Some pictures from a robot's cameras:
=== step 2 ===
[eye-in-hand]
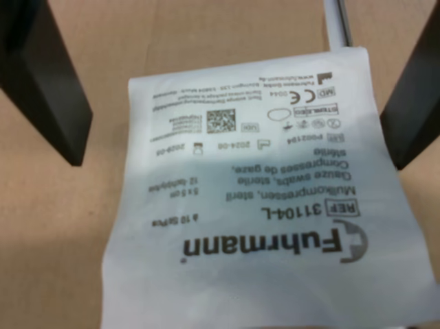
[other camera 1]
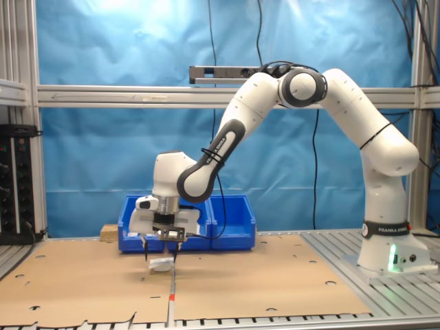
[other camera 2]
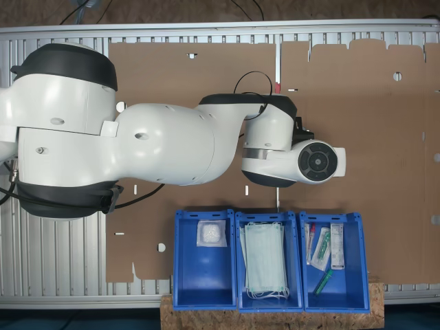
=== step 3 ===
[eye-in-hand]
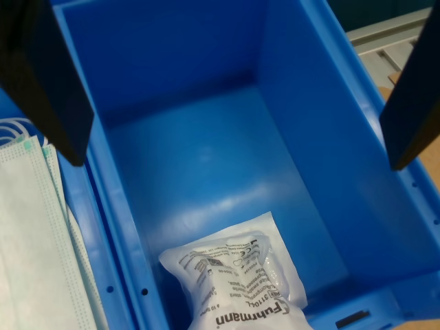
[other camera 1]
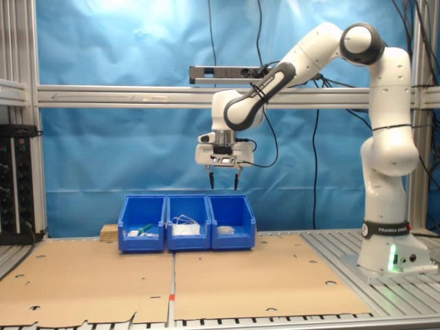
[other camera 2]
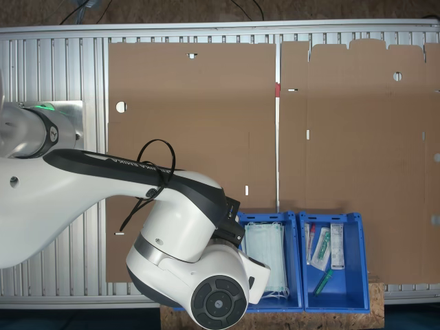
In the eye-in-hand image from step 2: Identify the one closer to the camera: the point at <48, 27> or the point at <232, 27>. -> point at <48, 27>
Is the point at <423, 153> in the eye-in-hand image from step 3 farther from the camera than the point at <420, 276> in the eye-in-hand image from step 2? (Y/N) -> Y
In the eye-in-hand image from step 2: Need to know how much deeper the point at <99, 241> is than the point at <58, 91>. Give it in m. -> 0.030
